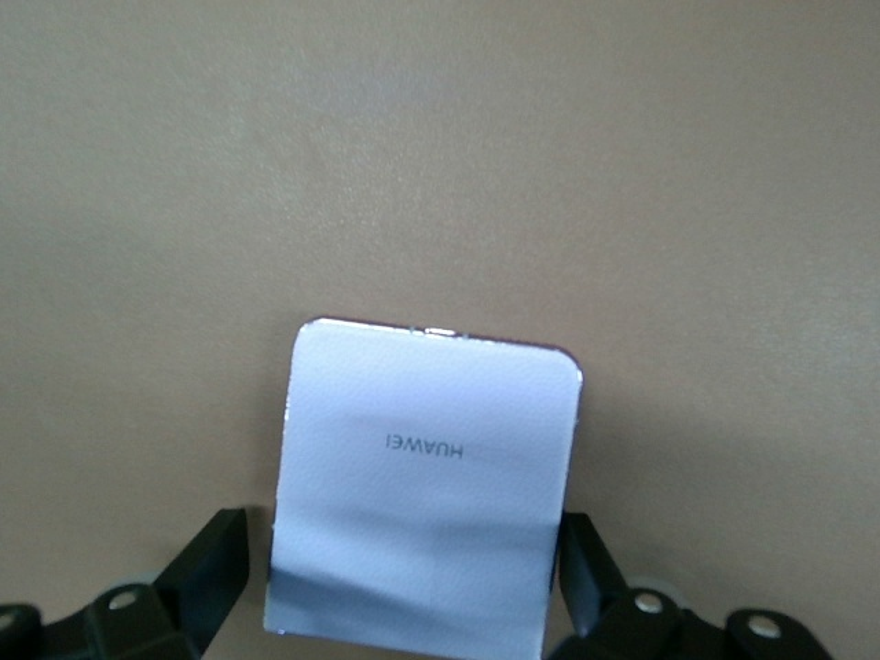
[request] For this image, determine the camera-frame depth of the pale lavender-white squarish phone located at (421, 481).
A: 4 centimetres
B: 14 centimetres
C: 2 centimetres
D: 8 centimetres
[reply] B
